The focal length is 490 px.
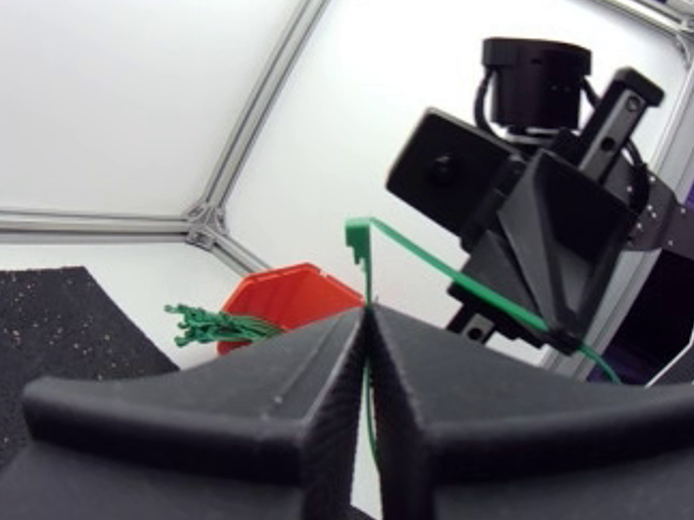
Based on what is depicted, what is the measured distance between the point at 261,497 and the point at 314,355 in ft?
0.109

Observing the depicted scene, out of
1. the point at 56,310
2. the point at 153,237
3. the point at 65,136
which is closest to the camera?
the point at 56,310

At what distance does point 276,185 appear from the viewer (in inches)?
37.04

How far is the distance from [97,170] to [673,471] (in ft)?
2.685

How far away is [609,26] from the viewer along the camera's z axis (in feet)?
2.213

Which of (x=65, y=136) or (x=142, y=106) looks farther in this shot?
(x=142, y=106)

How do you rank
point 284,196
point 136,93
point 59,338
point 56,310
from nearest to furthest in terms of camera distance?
point 59,338, point 56,310, point 136,93, point 284,196

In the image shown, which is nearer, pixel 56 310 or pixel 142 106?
pixel 56 310

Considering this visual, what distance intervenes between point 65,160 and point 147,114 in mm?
162

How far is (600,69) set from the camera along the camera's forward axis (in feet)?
2.264

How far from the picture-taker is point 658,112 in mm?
656

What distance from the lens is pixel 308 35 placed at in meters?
0.890

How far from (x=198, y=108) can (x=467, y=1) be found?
530 mm

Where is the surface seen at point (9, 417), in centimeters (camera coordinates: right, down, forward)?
(-29.2, 15.0, 33.8)

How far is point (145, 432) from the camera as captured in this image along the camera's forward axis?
0.040m

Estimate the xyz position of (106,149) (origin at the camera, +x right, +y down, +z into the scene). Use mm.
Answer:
(-389, -165, 702)

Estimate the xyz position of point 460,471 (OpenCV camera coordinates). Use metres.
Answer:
(0.010, 0.020, 0.041)

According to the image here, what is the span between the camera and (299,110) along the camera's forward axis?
2.986 feet

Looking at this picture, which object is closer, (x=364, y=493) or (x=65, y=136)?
(x=364, y=493)

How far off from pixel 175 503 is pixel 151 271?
30.68 inches

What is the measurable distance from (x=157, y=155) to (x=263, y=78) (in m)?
0.262

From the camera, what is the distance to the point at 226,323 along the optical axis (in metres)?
0.541

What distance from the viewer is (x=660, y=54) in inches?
25.37
